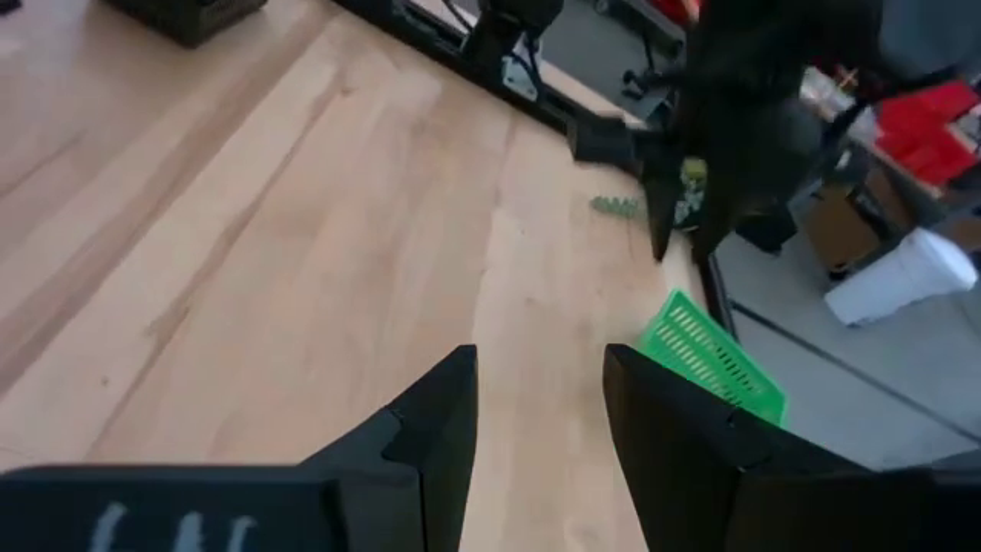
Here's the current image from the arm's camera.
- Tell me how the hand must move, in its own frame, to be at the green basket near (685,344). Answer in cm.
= 18.2 to the right; 18.1 down; 34.6 forward
